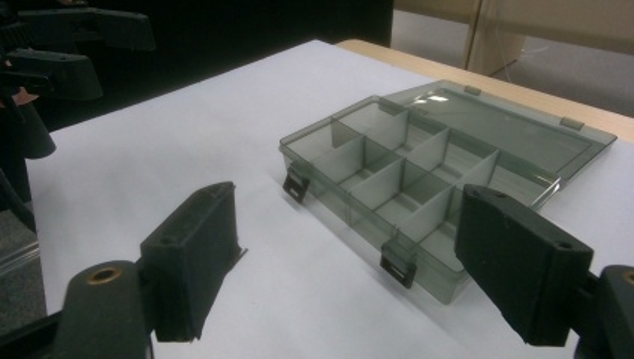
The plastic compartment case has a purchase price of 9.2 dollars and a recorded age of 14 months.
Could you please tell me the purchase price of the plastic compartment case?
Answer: The purchase price of the plastic compartment case is 9.2 dollars.
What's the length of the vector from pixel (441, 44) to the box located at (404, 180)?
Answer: 227.1 centimeters
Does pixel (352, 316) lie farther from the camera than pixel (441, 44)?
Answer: No
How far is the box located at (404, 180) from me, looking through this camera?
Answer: 28.6 centimeters
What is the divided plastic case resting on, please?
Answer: A white tabletop surface
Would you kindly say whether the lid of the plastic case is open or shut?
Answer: The lid of the plastic case is open.
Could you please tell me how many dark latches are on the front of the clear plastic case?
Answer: There are two dark latches on the front of the case.
